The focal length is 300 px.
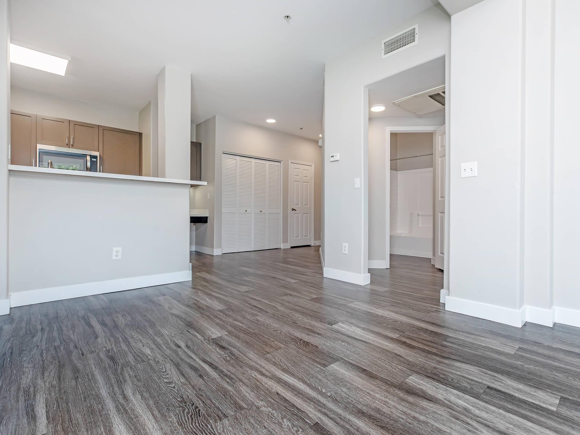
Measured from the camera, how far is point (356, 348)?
1657 mm

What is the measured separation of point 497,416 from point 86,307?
8.95ft

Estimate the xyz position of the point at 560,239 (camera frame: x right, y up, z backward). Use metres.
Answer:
(1.83, -0.15, -1.97)

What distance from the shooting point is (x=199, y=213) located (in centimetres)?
589

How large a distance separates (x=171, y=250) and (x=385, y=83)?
9.33 feet

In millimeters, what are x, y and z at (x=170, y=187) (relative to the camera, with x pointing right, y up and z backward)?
(-1278, 319, -3335)

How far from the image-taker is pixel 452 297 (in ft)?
7.50

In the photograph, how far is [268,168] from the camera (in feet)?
20.8

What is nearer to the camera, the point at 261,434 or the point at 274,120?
the point at 261,434

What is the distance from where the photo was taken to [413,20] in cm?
267

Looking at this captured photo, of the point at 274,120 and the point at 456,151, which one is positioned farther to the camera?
the point at 274,120

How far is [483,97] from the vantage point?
212cm

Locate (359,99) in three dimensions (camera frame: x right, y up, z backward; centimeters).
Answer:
(73, 125, -318)

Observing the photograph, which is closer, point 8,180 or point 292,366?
point 292,366

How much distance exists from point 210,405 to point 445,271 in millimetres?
2066

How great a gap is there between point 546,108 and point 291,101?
11.3 feet

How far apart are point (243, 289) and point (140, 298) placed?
89 centimetres

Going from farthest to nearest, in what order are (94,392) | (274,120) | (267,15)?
(274,120)
(267,15)
(94,392)

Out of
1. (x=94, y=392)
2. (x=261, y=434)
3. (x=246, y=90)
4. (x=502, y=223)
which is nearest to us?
(x=261, y=434)

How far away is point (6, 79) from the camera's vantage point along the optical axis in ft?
7.72

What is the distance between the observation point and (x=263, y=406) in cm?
118

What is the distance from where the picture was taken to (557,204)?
6.48 ft

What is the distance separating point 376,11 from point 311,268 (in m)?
2.95
